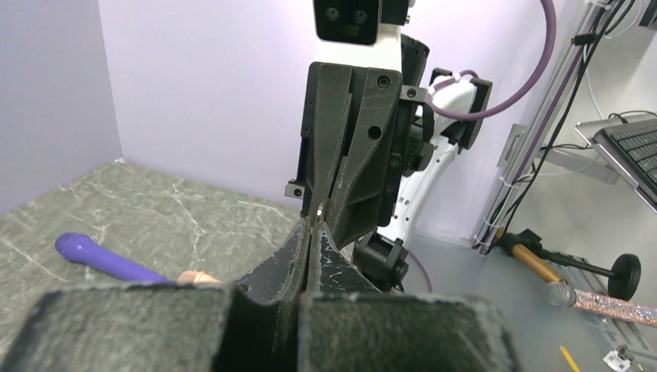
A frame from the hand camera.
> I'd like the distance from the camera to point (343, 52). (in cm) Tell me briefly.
In camera coordinates, point (343, 52) has a depth of 22.0 centimeters.
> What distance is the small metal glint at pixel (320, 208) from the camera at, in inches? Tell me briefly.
Measured from the camera, the small metal glint at pixel (320, 208) is 6.5 inches away.
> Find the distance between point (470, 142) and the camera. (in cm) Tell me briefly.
From where the picture was taken, point (470, 142) is about 54.9 centimeters away.
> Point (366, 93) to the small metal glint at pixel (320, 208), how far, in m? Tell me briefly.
Going straight from point (366, 93) to the small metal glint at pixel (320, 208) covers 0.078 meters.
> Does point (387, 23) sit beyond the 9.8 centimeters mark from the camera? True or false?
True.
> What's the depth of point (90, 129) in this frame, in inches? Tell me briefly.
The camera is separated from point (90, 129) by 32.6 inches.
